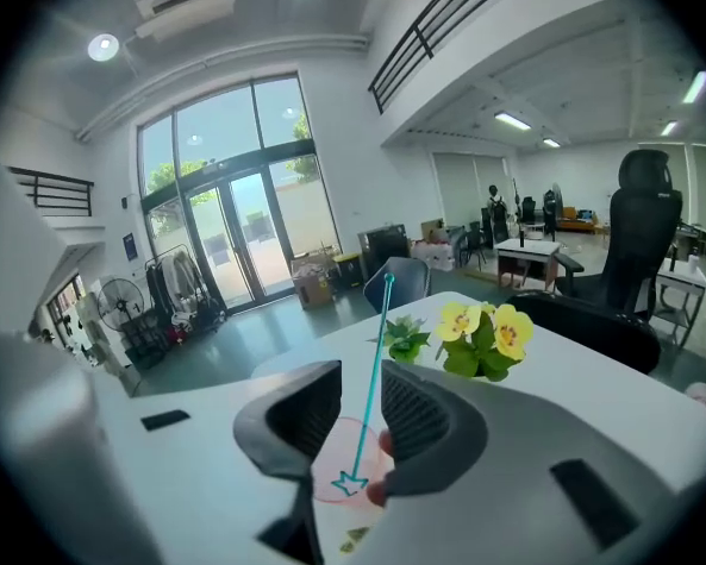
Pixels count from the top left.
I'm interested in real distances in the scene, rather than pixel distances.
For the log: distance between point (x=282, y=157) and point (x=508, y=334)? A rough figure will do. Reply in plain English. roughly 12 feet
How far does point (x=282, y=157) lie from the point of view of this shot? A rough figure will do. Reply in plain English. About 8 feet.
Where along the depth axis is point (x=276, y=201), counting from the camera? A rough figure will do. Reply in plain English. The depth is 9 feet.
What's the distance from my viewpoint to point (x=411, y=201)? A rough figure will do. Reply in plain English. Approximately 10 feet.
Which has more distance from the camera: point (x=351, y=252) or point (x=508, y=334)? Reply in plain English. Point (x=351, y=252) is farther.
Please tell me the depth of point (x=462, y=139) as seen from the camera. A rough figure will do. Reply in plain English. I'd estimate 10 feet.
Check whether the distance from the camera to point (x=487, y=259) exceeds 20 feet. Nope
